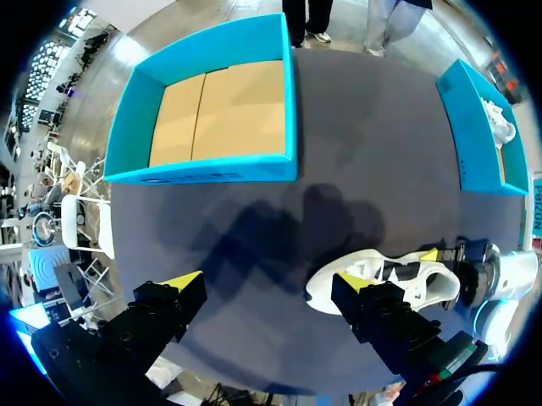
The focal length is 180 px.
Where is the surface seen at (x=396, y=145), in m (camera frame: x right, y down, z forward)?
(0.249, -0.120, 0.271)

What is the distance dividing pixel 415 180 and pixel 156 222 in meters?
0.584

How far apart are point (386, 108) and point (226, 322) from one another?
589 millimetres

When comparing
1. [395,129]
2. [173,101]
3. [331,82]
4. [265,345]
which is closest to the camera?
[395,129]

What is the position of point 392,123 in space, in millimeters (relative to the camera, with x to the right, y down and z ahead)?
(248, -169, 271)

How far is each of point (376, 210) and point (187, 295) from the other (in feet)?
1.035

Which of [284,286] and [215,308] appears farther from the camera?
[215,308]

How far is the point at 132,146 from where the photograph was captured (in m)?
0.310

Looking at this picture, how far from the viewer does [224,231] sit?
0.339m

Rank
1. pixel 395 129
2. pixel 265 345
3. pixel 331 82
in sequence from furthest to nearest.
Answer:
pixel 265 345 > pixel 331 82 > pixel 395 129

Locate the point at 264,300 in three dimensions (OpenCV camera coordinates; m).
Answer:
(-0.010, 0.189, 0.327)

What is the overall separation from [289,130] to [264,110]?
18.3 centimetres

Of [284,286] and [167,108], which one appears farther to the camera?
[167,108]

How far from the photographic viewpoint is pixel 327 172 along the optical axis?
301 mm

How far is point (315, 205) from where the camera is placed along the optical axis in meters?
0.306

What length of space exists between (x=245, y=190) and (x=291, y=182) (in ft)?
0.285

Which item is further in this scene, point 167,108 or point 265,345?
point 167,108

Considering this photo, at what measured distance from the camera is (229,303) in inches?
13.48

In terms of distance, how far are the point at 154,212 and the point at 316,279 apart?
1.277 ft

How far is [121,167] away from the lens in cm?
28.7

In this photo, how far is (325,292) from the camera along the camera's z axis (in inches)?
9.81

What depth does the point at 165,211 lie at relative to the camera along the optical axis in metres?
0.369

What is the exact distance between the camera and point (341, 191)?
0.974 feet
